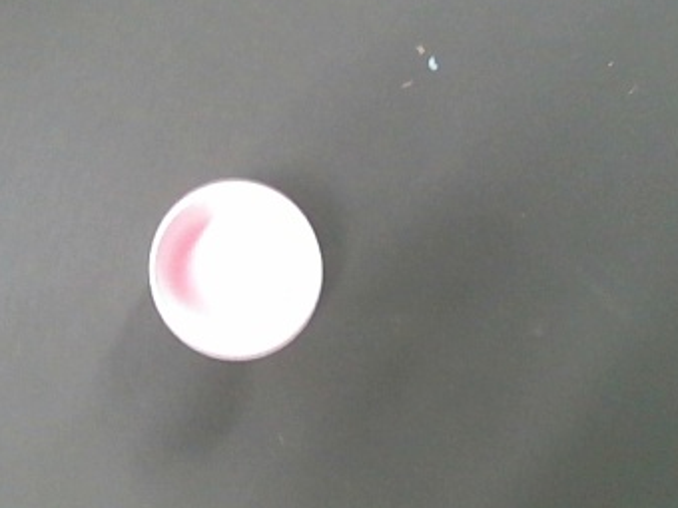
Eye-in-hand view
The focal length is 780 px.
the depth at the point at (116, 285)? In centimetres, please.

Roughly 39.5 cm.

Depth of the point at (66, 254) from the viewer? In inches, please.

The camera is 15.3 in from the point at (66, 254).

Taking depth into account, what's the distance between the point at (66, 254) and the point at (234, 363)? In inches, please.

approx 4.1 in

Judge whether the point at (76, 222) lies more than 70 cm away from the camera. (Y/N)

N.

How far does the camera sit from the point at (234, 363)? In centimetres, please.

Looks like 41.1 cm.

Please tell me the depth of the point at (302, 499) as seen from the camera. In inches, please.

Depth: 16.5 in.

